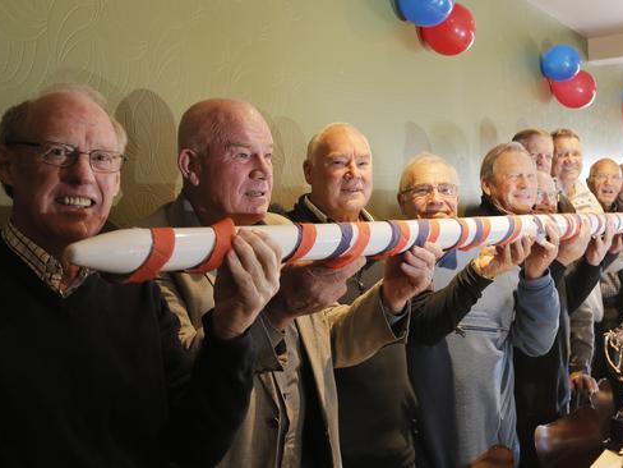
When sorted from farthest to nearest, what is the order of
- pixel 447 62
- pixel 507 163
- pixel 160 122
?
pixel 447 62
pixel 507 163
pixel 160 122

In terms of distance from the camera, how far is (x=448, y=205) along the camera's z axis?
215cm

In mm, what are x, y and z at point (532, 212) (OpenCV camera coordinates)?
(742, -71, 2304)

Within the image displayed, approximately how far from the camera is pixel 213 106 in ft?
4.68

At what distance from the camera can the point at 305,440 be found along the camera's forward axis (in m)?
1.34

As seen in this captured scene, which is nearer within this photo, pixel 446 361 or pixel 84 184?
pixel 84 184

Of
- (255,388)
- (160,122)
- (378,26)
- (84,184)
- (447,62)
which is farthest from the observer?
(447,62)

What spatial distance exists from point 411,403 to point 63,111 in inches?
45.3

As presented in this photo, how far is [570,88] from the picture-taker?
4.30m

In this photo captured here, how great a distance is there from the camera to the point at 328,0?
8.15 ft

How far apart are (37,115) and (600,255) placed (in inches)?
73.2

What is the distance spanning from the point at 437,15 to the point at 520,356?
136 cm

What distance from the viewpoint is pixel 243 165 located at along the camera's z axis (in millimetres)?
1392

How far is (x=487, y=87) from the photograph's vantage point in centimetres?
366

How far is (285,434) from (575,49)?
158 inches

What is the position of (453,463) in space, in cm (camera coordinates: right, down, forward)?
(40, 64, 192)

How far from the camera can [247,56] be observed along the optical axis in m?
2.10

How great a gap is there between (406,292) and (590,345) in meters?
1.71

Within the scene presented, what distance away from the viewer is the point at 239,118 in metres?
1.40

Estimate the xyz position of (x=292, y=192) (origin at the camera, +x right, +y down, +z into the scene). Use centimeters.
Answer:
(-6, -14, 231)

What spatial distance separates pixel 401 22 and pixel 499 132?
112cm

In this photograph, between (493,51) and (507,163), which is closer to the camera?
(507,163)

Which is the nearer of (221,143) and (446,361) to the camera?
(221,143)
